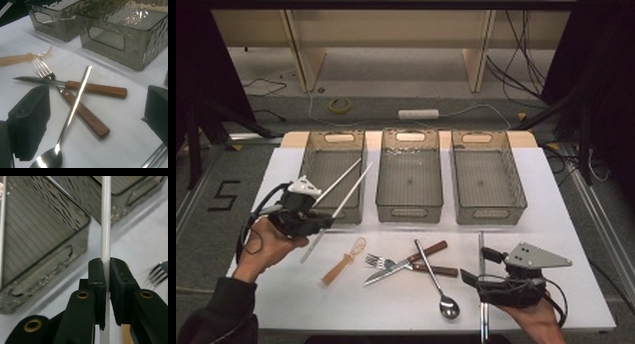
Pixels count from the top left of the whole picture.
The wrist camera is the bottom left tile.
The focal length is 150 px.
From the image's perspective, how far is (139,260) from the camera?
23.0cm

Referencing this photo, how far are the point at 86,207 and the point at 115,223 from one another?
5.7 cm

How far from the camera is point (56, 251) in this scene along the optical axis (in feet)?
0.52

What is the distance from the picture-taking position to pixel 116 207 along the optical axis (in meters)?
0.20

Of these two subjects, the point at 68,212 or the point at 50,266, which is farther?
the point at 68,212

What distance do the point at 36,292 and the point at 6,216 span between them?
0.14 m

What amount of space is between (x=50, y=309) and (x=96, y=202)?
163 mm

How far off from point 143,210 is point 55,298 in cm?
20.8

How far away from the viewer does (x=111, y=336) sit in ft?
0.63

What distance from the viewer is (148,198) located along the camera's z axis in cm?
26.9

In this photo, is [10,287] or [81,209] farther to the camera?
[81,209]

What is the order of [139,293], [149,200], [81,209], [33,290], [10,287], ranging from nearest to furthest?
[139,293], [10,287], [81,209], [33,290], [149,200]

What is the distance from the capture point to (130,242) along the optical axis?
0.24 meters

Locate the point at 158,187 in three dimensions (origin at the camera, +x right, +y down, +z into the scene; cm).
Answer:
(13.1, -12.8, 25.7)

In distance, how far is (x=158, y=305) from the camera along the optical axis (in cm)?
6.0

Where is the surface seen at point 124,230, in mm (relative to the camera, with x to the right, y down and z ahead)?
(68, -48, 248)

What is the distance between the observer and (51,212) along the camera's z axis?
25.9 cm
